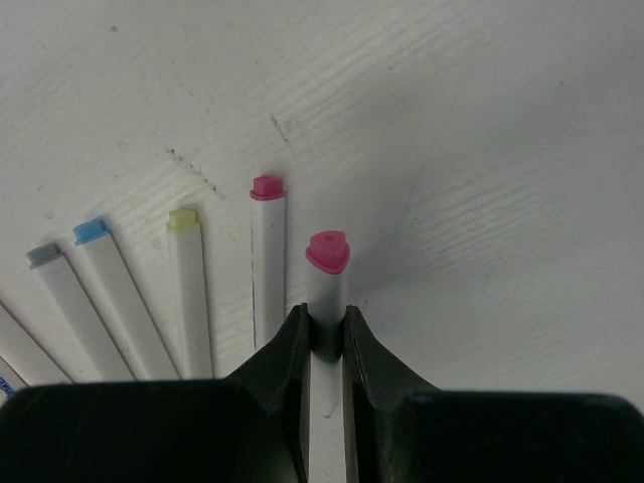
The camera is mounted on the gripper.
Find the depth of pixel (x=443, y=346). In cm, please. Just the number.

17.1

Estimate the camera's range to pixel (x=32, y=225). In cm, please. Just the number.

17.1

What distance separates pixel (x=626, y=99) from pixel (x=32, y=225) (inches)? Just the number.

9.4

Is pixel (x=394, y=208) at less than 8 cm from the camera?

No

